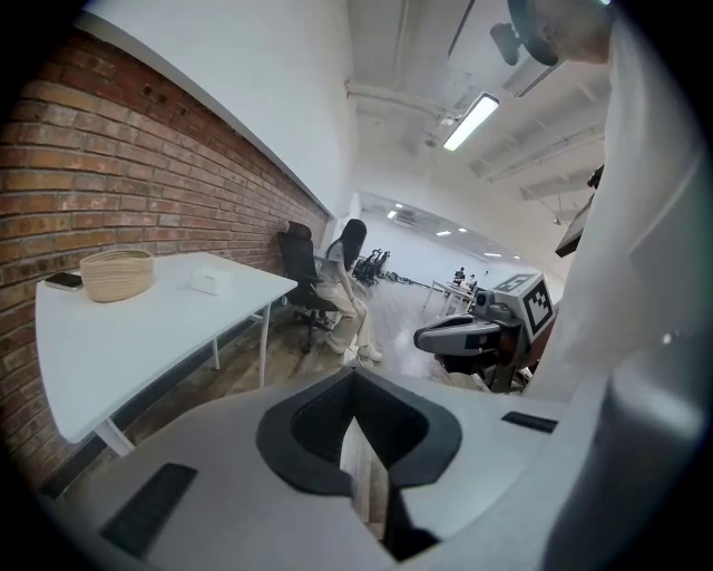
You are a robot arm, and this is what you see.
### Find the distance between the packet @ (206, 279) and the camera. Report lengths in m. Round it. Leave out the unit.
0.4

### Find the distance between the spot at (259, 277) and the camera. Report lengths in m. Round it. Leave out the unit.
0.6

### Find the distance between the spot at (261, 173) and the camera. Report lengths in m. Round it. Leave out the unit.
1.0

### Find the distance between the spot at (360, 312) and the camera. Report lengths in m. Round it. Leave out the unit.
1.4

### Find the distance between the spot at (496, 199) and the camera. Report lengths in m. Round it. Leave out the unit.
2.7

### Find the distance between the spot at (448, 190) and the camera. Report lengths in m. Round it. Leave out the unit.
2.8

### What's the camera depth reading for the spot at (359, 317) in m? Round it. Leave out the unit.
1.4

